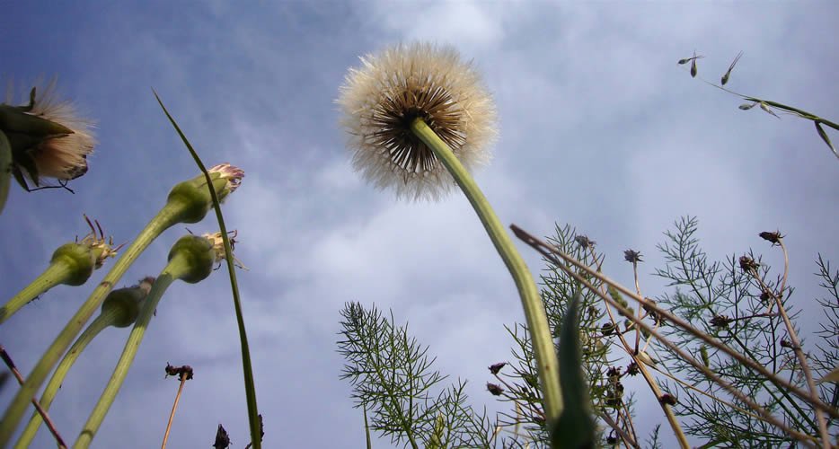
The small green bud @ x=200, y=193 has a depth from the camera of 0.186 meters.
